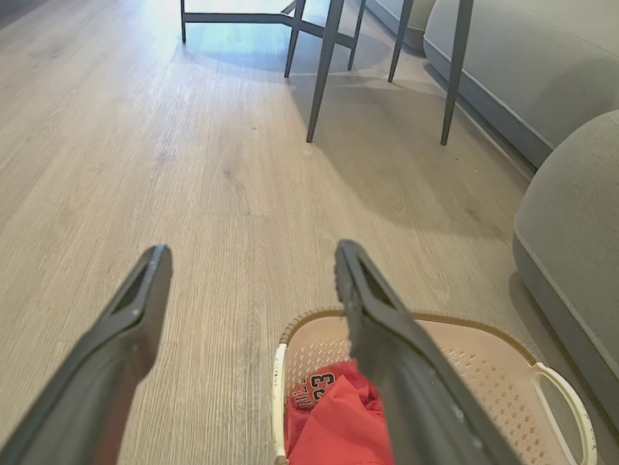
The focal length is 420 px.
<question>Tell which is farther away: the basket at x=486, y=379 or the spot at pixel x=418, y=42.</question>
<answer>The spot at pixel x=418, y=42, by depth.</answer>
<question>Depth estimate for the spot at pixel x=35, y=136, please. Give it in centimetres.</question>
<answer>Looks like 99.6 centimeters.</answer>
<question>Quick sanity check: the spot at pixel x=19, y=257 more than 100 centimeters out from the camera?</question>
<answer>No.</answer>
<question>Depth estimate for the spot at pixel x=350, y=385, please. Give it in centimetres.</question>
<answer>51.4 centimeters, roughly.</answer>
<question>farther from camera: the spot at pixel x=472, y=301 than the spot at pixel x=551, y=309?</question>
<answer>Yes.</answer>
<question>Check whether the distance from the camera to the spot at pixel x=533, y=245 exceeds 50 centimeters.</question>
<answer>Yes.</answer>
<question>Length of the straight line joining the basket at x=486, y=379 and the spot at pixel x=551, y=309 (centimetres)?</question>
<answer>They're about 19.2 centimeters apart.</answer>
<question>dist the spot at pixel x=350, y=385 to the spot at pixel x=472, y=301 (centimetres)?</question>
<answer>That's roughly 34.4 centimeters.</answer>
